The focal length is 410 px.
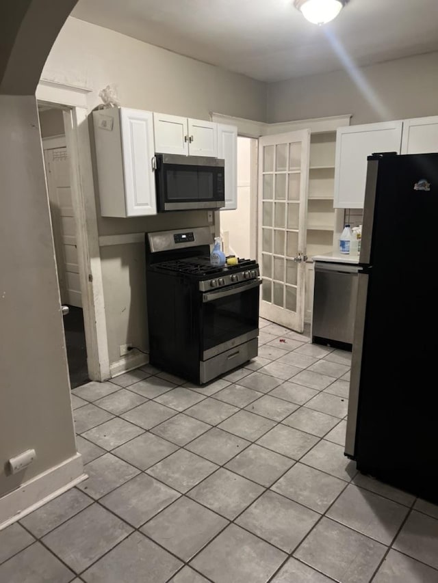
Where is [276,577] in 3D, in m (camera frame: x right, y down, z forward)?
(0.22, 1.11, 1.59)

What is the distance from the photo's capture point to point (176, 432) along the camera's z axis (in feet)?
8.42

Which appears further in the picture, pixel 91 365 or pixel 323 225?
pixel 323 225

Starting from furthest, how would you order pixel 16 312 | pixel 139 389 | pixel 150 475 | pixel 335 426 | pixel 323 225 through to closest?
1. pixel 323 225
2. pixel 139 389
3. pixel 335 426
4. pixel 150 475
5. pixel 16 312

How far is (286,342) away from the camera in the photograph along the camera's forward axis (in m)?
4.11

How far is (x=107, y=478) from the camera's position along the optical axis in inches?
85.0

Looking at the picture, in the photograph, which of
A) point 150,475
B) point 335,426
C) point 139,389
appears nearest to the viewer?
point 150,475

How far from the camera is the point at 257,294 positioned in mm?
3488

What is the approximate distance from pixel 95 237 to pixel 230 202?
1287mm

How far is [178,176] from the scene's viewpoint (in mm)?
3123

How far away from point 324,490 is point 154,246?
214 cm

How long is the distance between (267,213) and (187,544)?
3.49 meters

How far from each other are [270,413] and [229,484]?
76 centimetres

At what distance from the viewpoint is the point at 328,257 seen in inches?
149

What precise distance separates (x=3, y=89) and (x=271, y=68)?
9.60 feet

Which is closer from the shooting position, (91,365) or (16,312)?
(16,312)

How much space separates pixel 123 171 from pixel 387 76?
2.62 metres

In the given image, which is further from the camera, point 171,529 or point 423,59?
point 423,59

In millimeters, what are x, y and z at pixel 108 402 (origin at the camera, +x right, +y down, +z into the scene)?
(-793, 795, 2947)

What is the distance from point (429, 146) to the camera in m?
3.38

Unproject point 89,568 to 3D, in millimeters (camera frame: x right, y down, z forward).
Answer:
(-515, 1106, 1639)

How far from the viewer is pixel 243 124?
4.18 m

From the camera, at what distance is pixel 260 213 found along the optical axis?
4.61 m
